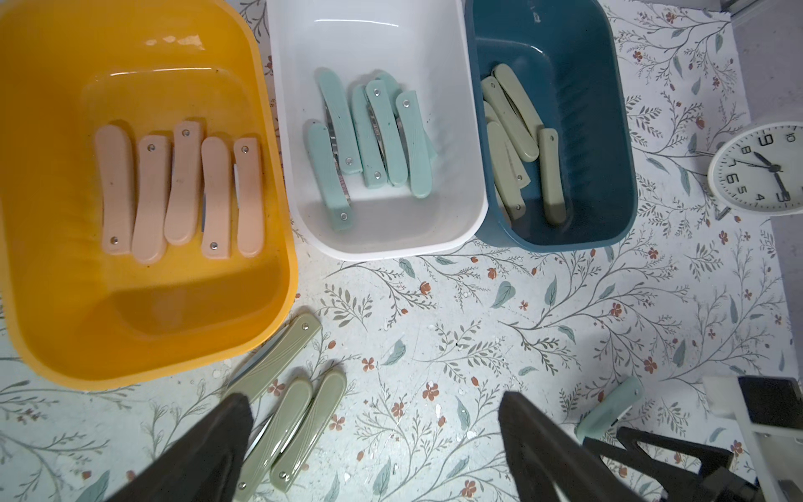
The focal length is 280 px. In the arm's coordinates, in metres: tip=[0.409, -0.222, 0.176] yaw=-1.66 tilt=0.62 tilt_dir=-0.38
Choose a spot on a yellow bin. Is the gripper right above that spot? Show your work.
Yellow bin: pixel (110, 323)
Going straight down, the gripper lands at: (346, 331)
Gap right in the picture ≈ -0.186 m
Gap up in the picture ≈ 0.013 m
Picture right, in the arm's axes = (cos(yaw), sin(yaw)) = (cos(-1.66), sin(-1.66)) = (-0.089, -0.996)
Picture up, in the arm's axes = (-sin(yaw), cos(yaw)) = (0.996, -0.089)
Move = gap right * picture right + gap up * picture up = -0.186 * (-0.089, -0.996) + 0.013 * (0.996, -0.089) = (0.030, 0.184) m
New position = tip + move = (0.409, -0.222) + (0.030, 0.184) = (0.439, -0.038) m
Length of the move = sqrt(0.030^2 + 0.184^2) = 0.186 m
Lined up (within 0.02 m)? 0.186 >= 0.02, so no
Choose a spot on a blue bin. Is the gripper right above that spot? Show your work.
Blue bin: pixel (553, 39)
Going straight down, the gripper lands at: (346, 331)
Gap right in the picture ≈ 0.225 m
Gap up in the picture ≈ 0.292 m
Picture right, in the arm's axes = (cos(yaw), sin(yaw)) = (cos(-1.66), sin(-1.66)) = (-0.089, -0.996)
Picture up, in the arm's axes = (-sin(yaw), cos(yaw)) = (0.996, -0.089)
Move = gap right * picture right + gap up * picture up = 0.225 * (-0.089, -0.996) + 0.292 * (0.996, -0.089) = (0.271, -0.250) m
New position = tip + move = (0.409, -0.222) + (0.271, -0.250) = (0.680, -0.472) m
Length of the move = sqrt(0.271^2 + (-0.250)^2) = 0.369 m
Lined up (within 0.02 m)? 0.369 >= 0.02, so no
